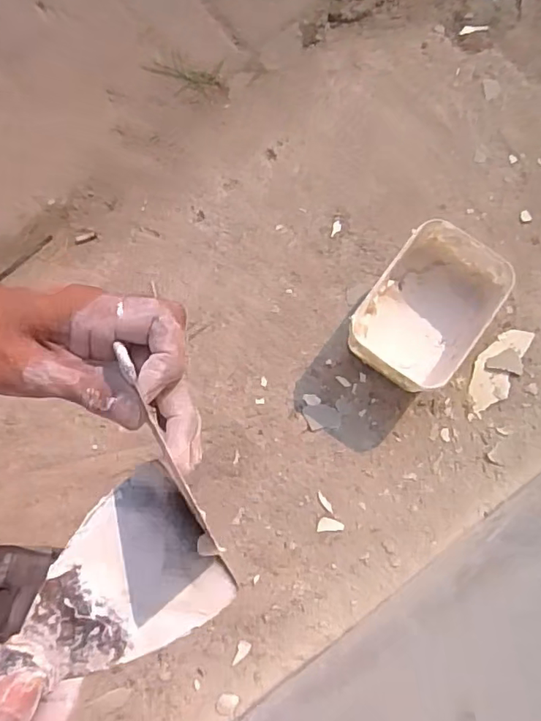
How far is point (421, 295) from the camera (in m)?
0.646
